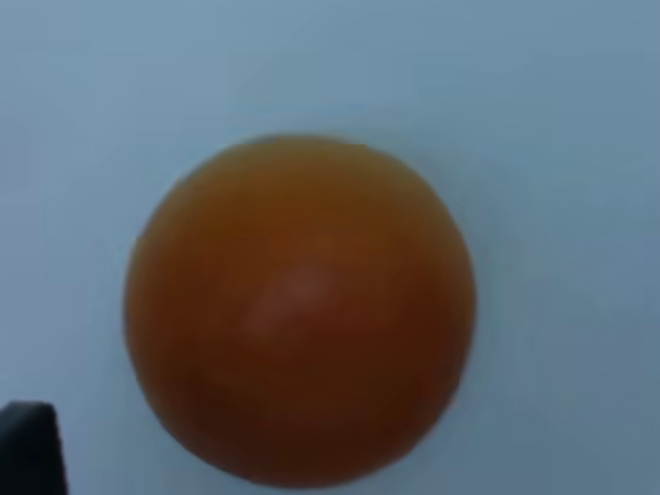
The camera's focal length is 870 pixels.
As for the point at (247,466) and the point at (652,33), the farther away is the point at (652,33).
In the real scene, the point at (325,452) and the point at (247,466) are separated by 0.6 inches, point to point.
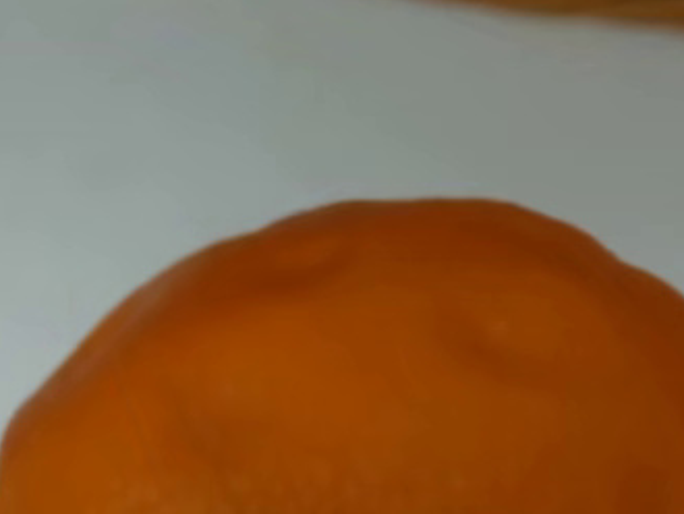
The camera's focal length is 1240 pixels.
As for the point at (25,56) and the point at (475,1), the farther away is the point at (25,56).
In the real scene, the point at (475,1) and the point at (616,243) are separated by 3.2 inches, point to point.
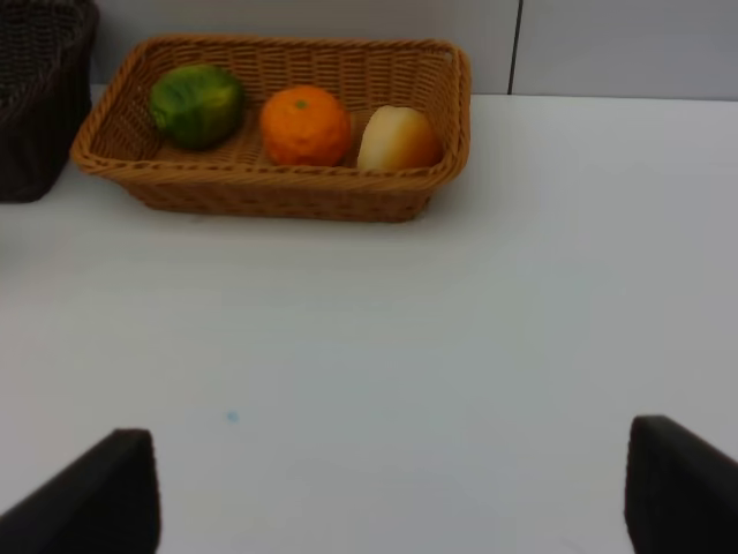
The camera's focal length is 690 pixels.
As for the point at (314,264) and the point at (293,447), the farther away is the point at (314,264).
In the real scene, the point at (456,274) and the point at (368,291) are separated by 2.6 inches, point to point.
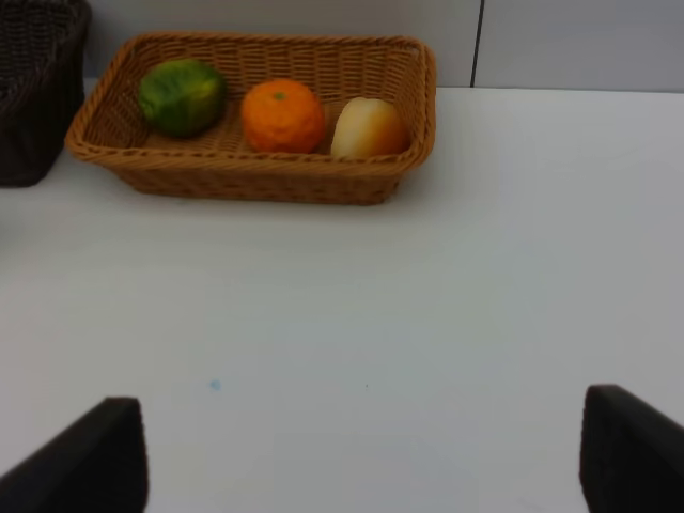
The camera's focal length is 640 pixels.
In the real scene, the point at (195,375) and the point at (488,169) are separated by 12.4 inches, point to point.
